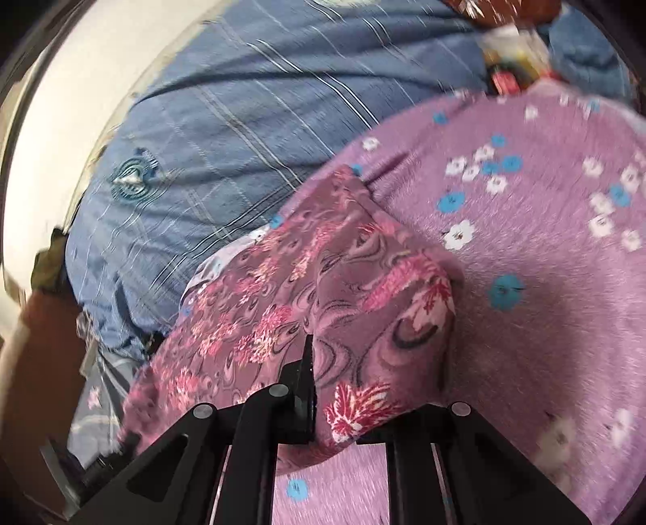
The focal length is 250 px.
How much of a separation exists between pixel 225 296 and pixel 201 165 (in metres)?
0.236

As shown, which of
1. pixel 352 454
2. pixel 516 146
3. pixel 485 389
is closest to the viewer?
pixel 485 389

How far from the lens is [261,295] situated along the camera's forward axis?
24.8 centimetres

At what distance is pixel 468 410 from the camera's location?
64 millimetres

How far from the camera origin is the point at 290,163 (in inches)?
14.04

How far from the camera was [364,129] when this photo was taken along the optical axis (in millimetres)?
329

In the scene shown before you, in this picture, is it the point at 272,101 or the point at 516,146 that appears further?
the point at 272,101

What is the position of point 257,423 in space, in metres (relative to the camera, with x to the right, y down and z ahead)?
(-0.021, 0.045, 0.064)

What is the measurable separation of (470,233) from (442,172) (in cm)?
9.2

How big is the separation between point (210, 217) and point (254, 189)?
0.095m

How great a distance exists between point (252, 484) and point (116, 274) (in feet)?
2.131

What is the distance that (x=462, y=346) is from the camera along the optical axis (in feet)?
0.401

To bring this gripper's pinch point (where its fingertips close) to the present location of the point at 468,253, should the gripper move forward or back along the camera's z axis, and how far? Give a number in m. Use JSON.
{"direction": "forward", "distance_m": 0.024}

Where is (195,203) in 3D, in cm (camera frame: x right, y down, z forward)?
(-23.5, -12.9, 38.5)

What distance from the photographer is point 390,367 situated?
69 millimetres

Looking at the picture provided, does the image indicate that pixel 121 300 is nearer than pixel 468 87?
No

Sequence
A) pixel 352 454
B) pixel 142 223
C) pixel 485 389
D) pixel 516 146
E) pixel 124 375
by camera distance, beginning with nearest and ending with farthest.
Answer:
pixel 485 389 < pixel 352 454 < pixel 516 146 < pixel 142 223 < pixel 124 375

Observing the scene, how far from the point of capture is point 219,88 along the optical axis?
30.4 cm

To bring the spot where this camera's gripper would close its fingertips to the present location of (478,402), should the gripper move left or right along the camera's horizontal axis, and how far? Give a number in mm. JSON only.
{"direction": "right", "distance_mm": 76}

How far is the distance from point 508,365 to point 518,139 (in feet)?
0.747

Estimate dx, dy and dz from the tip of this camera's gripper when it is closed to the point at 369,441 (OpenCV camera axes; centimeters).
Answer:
(1.2, 1.6, -6.3)

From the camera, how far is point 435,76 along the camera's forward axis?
0.282m

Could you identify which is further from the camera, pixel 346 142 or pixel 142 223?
pixel 142 223

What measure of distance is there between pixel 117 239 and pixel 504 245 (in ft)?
2.158

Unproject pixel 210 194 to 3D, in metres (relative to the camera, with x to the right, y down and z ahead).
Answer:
(-0.200, -0.142, 0.378)

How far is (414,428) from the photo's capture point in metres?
0.060

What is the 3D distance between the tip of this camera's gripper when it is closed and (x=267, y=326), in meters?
0.087
